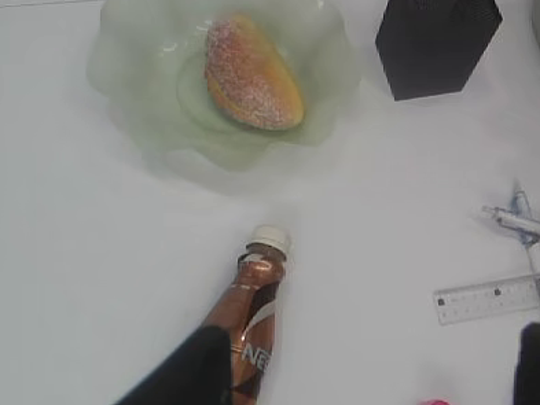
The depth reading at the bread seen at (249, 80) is 552 mm.
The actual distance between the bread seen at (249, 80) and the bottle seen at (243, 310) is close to 190 mm.
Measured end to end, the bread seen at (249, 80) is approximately 103 mm.
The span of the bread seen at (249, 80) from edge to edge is 66 mm.
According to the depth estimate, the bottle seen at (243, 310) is 481 mm from the camera.
